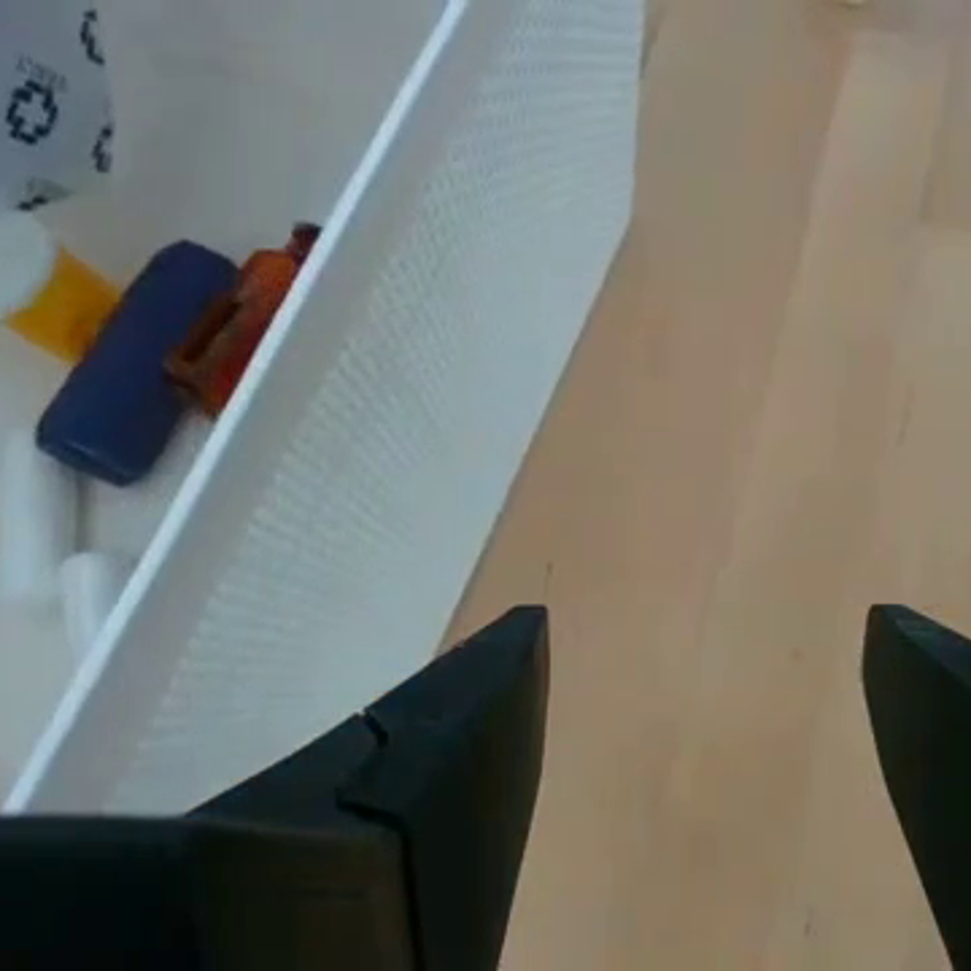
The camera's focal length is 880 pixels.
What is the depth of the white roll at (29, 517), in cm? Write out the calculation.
Physical size: about 3.2 cm
Opposite edges: (2, 516), (78, 519)
Size in the image = sqrt((78 - 2)^2 + (519 - 516)^2) = 76 px
Depth = focal length * physical size / size in the image = 880 * 3.2 / 76 = 37.1 cm
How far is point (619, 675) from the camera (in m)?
0.340
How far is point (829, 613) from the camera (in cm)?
34.2
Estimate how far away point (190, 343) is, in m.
0.355
